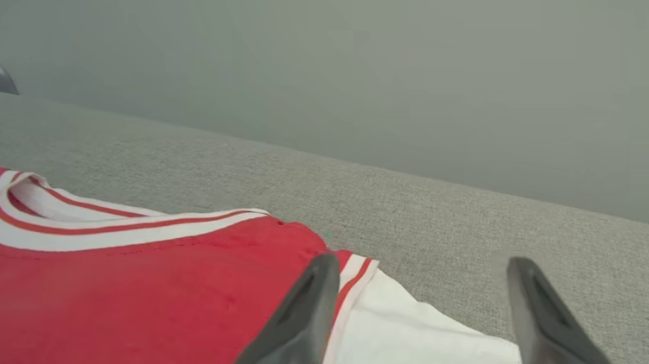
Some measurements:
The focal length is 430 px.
For point (447, 310) and point (324, 186), whose distance to the camera is larger?
Options: point (324, 186) | point (447, 310)
-> point (324, 186)
Is the camera more than 4 inches away from point (287, 247)?
Options: No | Yes
-> Yes
What is the distance between the camera and point (566, 108)?
Options: 12.1 inches | 34.6 inches | 17.2 inches | 24.4 inches
-> 17.2 inches
